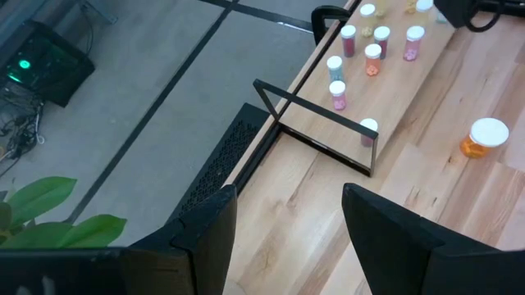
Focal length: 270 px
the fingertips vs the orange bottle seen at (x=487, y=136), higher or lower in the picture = lower
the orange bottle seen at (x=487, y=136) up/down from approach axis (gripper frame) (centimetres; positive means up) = -5.7
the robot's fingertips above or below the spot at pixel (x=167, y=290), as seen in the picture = above
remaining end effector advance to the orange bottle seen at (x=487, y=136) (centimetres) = 27.6
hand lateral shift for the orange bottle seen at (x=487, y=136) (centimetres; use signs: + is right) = +31.7
